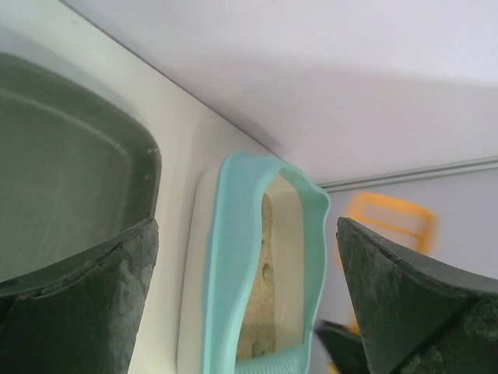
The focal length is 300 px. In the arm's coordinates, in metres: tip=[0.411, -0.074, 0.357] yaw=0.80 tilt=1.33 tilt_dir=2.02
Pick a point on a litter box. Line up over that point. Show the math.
Litter box: pixel (223, 252)
Where the gripper would land: (10, 253)
Offset right in the image: about 0.258 m
Offset up in the image: about 0.009 m
Image right, in the arm's axes = (cos(yaw), sin(yaw)) = (cos(0.80), sin(0.80)) = (0.697, 0.717)
Image up, in the arm's axes = (-sin(yaw), cos(yaw)) = (-0.717, 0.697)
Move = offset right * image right + offset up * image up = 0.258 * (0.697, 0.717) + 0.009 * (-0.717, 0.697) = (0.173, 0.191) m
Target = tip + move = (0.411, -0.074) + (0.173, 0.191) = (0.584, 0.117) m
Length of the move = sqrt(0.173^2 + 0.191^2) = 0.258 m
Lined up before moving (within 0.02 m)? 0.258 >= 0.02, so no
